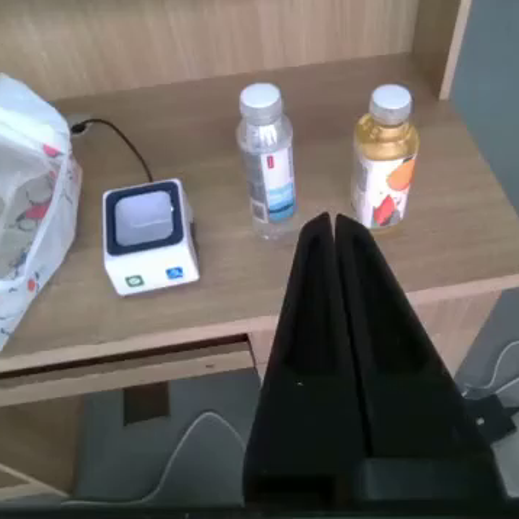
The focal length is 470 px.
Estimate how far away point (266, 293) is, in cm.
53.5
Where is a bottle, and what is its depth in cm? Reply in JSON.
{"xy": [384, 134], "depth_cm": 46.1}
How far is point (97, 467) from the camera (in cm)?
110.3
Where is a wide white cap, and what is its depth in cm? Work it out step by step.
Pixel: (390, 99)
Edges: (370, 104), (410, 104)
Span in pixels = 410 − 370 = 40 px
Real span ≈ 3.7 cm
Distance from the camera = focal length × real span ÷ span in pixels = 470 × 3.7 ÷ 40 = 43.5 cm
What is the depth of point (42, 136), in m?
0.589
